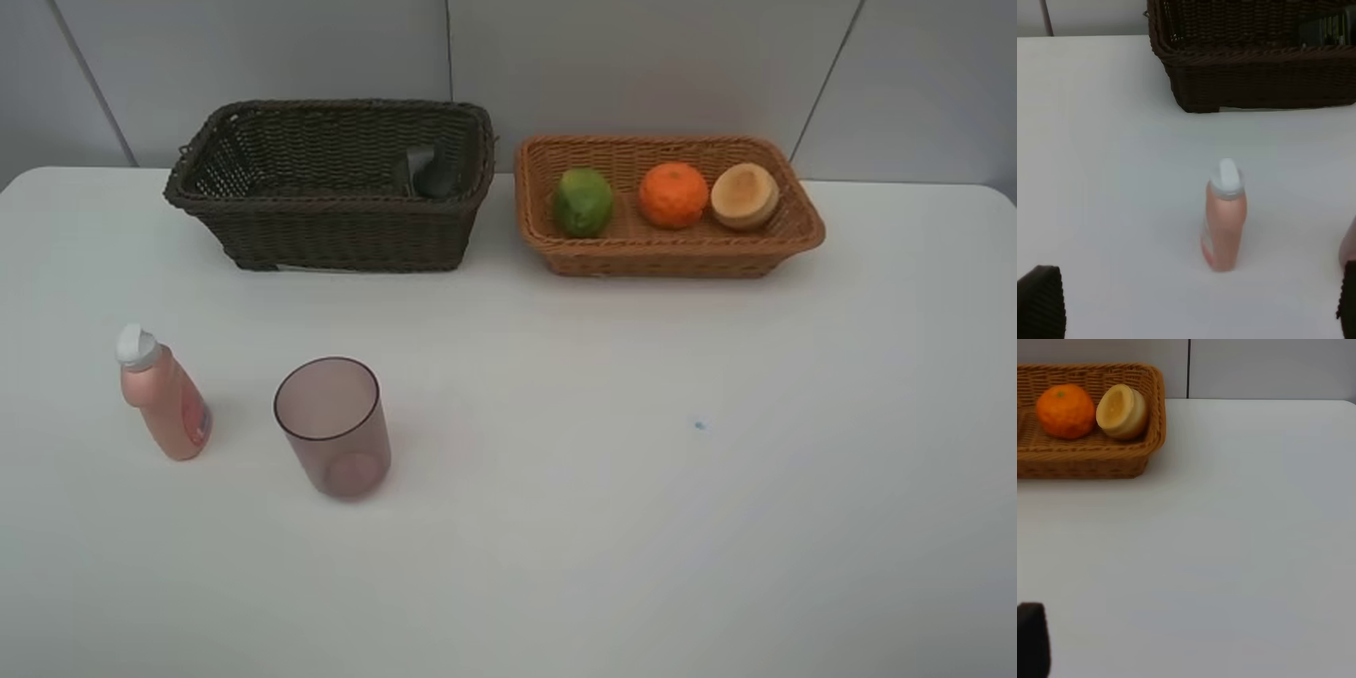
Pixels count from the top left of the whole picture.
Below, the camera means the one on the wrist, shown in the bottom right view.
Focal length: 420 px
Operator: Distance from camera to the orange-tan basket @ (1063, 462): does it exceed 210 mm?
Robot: Yes
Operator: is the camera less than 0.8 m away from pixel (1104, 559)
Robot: Yes
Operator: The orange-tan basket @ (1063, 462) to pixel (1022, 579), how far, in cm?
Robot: 14.5 cm
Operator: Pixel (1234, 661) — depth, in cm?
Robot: 38.5 cm
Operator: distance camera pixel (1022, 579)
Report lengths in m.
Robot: 0.448 m
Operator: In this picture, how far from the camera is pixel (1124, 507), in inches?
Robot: 20.5 in
